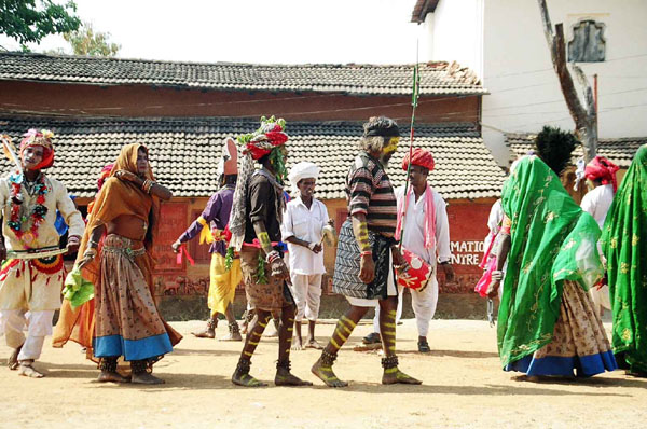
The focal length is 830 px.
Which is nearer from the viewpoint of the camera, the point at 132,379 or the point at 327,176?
the point at 132,379

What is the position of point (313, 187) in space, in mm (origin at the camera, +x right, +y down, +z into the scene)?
(-117, -314, 9516)

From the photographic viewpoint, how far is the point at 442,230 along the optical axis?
31.8 ft

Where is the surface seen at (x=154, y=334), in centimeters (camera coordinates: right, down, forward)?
(-145, 103, 714)

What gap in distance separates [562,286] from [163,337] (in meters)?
3.44

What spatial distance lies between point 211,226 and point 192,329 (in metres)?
2.51

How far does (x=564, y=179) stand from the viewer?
17.9 m

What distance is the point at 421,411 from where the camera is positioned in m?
5.77

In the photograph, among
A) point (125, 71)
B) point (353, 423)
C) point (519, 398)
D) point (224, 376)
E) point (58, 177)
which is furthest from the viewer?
point (125, 71)

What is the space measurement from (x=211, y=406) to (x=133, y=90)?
1422 centimetres

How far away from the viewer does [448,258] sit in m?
9.44

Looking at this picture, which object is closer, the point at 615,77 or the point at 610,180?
the point at 610,180

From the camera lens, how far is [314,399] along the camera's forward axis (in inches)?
247

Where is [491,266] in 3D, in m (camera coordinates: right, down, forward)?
(1.83, 0.57, 9.10)

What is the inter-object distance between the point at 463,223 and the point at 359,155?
9653 millimetres

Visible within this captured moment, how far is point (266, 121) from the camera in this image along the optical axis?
7.57 m

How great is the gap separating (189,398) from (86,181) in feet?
35.1

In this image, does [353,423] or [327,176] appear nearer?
[353,423]

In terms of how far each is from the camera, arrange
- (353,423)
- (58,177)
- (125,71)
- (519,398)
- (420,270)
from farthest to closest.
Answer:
(125,71)
(58,177)
(420,270)
(519,398)
(353,423)

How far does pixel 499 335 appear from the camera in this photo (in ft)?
24.2

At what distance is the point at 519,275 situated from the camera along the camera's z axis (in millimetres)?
7285

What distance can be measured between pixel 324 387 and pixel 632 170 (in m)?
3.53

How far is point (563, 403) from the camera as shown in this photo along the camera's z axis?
6.05 meters
